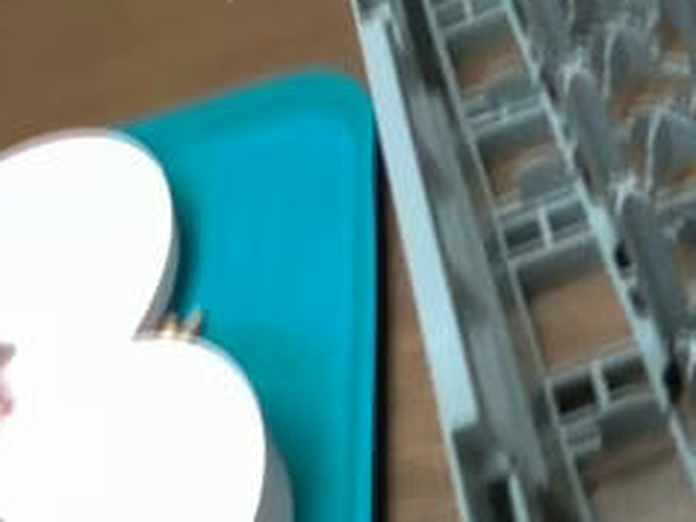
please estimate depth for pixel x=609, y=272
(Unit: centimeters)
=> About 34.3cm.
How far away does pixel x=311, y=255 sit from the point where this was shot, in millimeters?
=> About 415mm.
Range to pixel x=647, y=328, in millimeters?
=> About 308mm.
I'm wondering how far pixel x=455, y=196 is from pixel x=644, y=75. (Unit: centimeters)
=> About 12.5cm.
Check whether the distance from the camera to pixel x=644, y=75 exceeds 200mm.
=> Yep.
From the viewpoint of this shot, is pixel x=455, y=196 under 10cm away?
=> Nope.
